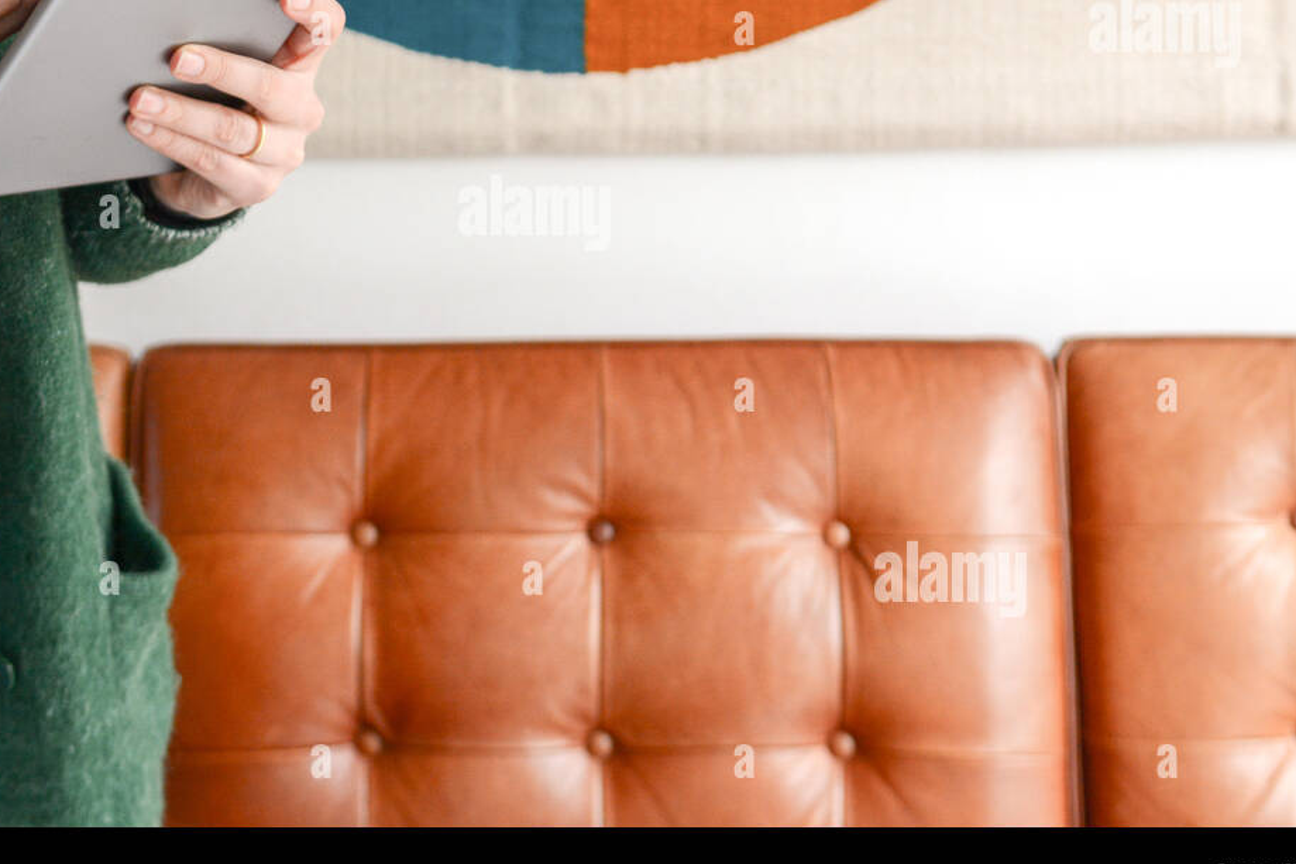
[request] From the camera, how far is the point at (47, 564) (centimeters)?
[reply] 90 centimeters
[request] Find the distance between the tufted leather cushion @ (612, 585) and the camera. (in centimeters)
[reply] 136 centimeters
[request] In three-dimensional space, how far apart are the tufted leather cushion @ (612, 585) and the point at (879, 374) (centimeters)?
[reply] 26 centimeters
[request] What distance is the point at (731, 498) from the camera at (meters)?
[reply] 1.36 meters
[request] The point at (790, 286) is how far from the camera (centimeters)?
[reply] 153 centimeters
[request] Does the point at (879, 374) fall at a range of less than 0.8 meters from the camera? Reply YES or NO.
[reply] NO
